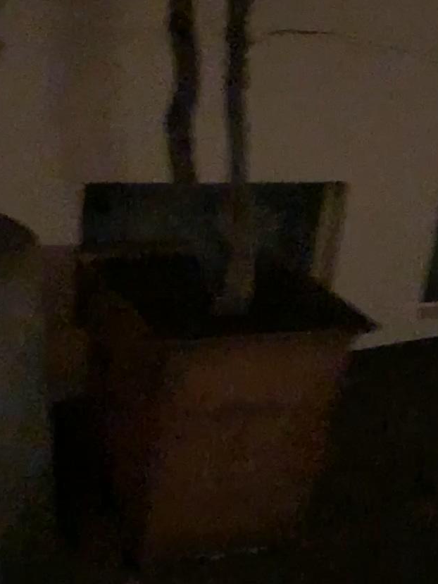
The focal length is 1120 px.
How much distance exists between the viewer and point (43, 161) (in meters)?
2.59

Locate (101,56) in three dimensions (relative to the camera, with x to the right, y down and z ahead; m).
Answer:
(-0.27, -0.54, 2.59)

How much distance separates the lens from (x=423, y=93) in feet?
9.90

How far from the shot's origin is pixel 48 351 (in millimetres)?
2244

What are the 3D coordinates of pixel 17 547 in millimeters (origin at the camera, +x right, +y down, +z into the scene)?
(-422, 534, 2329)

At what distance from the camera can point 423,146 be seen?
10.1 ft

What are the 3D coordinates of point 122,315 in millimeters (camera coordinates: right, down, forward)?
(-204, 49, 2363)

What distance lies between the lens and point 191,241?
9.08 ft

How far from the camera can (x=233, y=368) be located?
7.33 ft

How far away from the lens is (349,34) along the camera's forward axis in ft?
9.19

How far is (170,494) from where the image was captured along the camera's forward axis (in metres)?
2.29

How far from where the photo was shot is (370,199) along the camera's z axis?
10.1 feet
